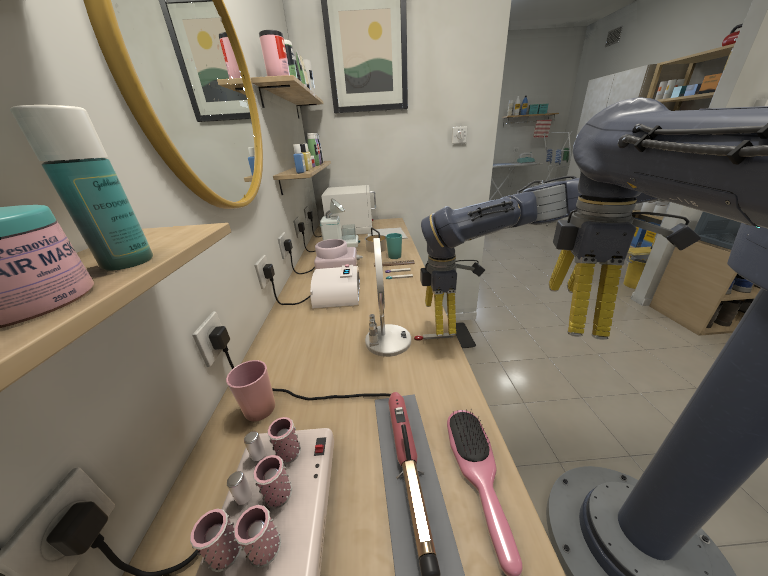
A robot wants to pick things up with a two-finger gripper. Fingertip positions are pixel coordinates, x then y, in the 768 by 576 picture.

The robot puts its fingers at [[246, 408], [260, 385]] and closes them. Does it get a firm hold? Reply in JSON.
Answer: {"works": false, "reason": "slips"}

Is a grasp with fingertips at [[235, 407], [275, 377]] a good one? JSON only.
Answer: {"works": true}

